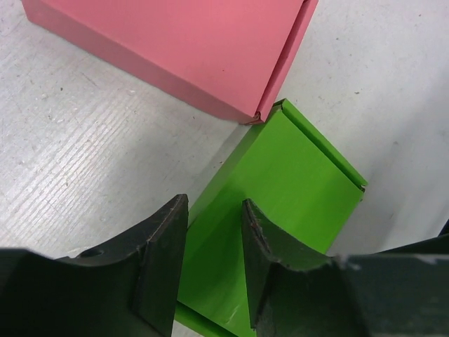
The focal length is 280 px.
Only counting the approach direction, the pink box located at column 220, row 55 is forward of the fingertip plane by 56 millimetres.
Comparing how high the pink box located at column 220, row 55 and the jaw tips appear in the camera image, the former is higher.
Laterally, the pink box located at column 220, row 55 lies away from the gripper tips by 3 millimetres to the right.
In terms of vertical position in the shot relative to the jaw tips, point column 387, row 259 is further down.
